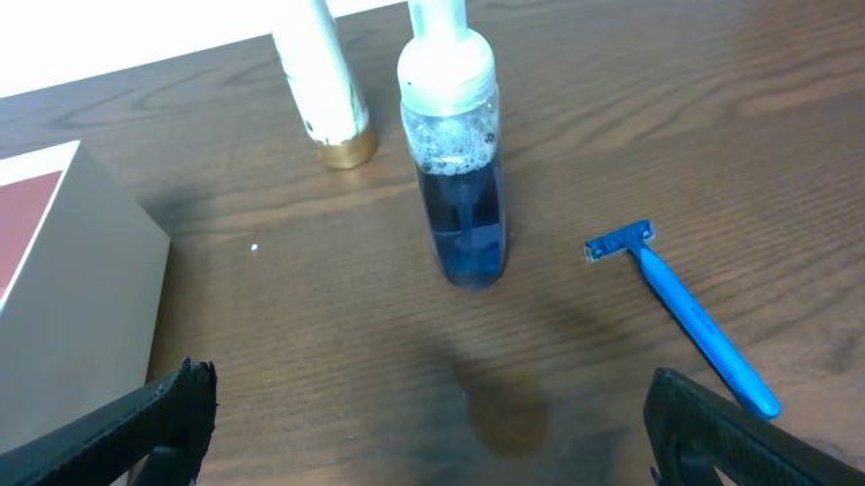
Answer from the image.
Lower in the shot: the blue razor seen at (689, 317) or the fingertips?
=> The fingertips.
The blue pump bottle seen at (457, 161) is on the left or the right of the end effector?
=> Right.
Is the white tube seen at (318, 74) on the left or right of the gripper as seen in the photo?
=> Left.
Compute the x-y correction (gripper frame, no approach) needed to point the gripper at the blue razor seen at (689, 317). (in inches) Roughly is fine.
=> Right: 5 in, down: 2 in.
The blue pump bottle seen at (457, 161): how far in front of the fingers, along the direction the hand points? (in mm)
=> 113 mm.
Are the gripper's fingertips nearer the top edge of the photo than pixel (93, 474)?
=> Yes.
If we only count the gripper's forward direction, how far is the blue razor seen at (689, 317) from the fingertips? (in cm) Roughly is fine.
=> 11 cm.
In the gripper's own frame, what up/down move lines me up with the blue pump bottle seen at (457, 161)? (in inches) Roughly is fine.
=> Up: 1 in.
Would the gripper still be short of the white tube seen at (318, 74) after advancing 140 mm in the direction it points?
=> Yes.
